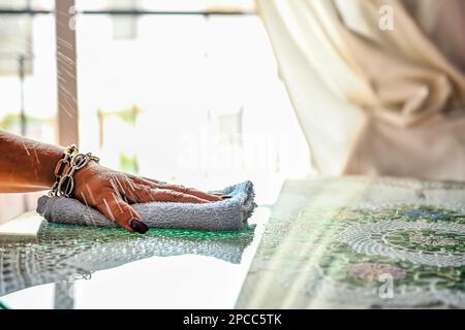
The point at <339, 268> is it farther from camera than the point at <45, 157>?
(1) Yes
(2) No
2

Tell me the distance between the folded rag near <162, 212> and the point at <339, 268>.
(1) 35.2 cm
(2) 23.2 cm
2

Is the point at <339, 279> or is the point at <52, 218> the farther one from the camera?
(1) the point at <339, 279>
(2) the point at <52, 218>
2

Let me know the depth of the folded rag.
(1) 224.0 cm
(2) 1071.3 cm
(3) 489.8 cm
(4) 102.4 cm
4

need distance the point at <339, 279> to the point at <45, 157>
(1) 77.4 cm
(2) 41.3 cm
(3) 22.1 cm
(4) 144.9 cm
2

